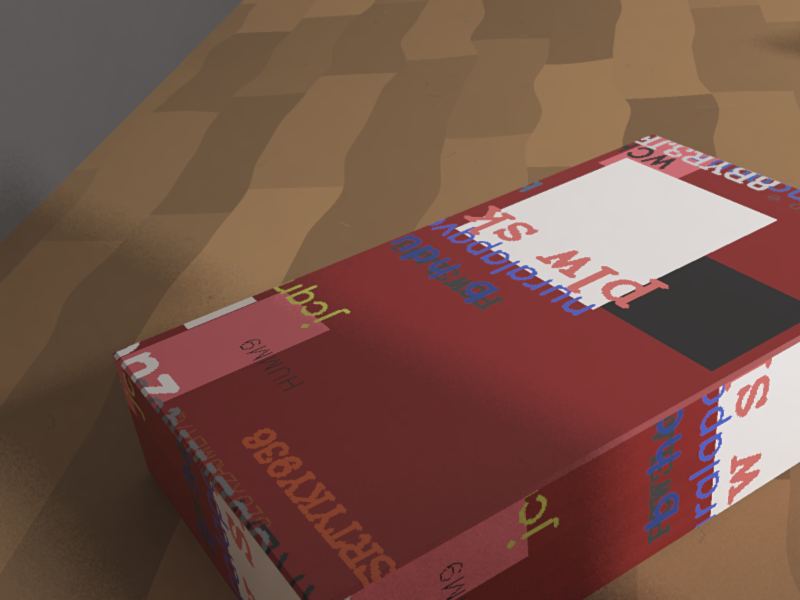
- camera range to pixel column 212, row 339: 22.5cm
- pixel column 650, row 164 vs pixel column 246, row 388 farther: Pixel column 650, row 164
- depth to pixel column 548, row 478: 17.6cm
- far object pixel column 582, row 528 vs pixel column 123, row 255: Pixel column 123, row 255
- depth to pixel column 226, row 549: 19.7cm
